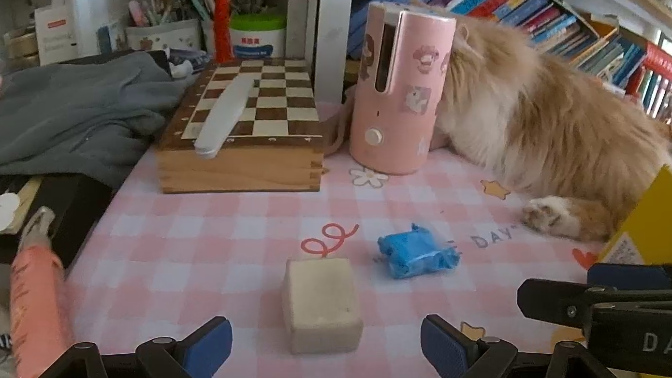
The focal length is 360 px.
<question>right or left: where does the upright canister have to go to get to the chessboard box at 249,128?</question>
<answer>left</answer>
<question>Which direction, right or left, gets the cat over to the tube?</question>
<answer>left</answer>
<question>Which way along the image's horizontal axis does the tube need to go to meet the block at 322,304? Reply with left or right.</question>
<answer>right</answer>
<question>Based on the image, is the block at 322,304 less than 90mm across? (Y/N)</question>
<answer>Y</answer>
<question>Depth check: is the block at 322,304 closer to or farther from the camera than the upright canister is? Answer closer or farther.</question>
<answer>closer</answer>
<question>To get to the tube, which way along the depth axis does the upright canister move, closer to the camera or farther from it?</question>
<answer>closer</answer>
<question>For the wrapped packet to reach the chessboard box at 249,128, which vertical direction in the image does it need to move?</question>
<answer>up</answer>
